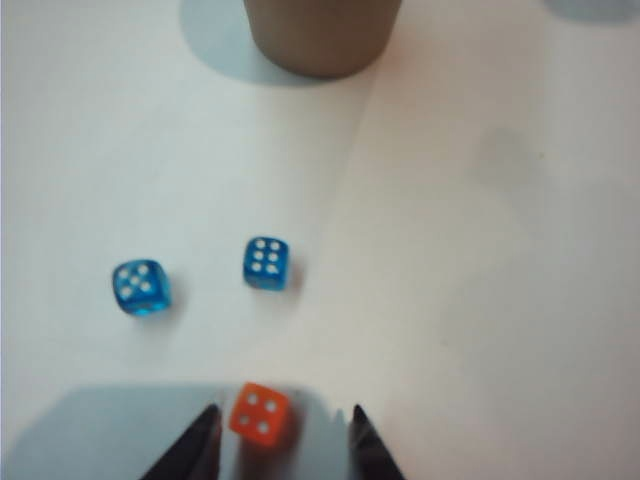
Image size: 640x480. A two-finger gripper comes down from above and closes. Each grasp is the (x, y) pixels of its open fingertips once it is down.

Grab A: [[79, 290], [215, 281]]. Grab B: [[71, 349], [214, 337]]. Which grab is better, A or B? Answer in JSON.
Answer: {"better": "A", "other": "slips"}

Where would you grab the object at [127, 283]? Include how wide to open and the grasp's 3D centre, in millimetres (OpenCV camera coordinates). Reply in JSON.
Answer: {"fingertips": [[93, 343], [197, 245]], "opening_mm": 38, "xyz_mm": [-50, 14, 127]}

